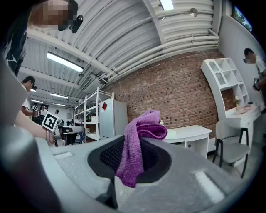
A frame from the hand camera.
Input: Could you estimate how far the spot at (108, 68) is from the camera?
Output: 2.01 m.
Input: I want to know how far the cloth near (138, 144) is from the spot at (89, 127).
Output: 2.85 m.
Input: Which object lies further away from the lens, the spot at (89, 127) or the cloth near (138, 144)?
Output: The spot at (89, 127).
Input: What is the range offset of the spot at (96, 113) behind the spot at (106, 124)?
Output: 0.20 m.
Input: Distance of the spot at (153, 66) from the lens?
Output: 1.59 m.
